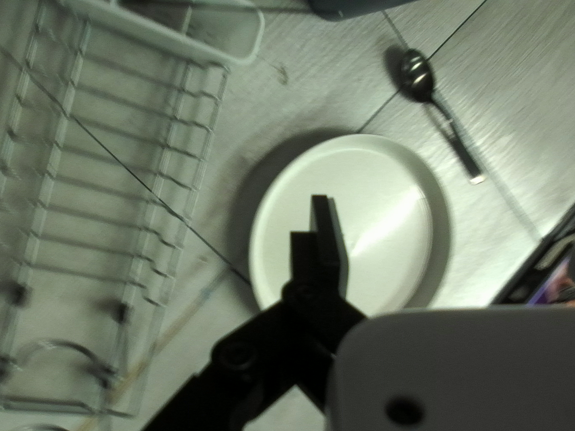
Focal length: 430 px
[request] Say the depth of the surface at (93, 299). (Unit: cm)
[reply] 41.3 centimetres
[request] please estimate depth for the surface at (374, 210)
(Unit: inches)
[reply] 20.1 inches
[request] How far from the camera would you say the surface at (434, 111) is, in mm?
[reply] 519 millimetres
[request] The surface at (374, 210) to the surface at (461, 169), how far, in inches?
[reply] 5.3 inches
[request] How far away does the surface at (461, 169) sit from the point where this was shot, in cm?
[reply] 55.0 centimetres
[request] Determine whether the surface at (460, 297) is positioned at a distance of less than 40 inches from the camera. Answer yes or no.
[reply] yes
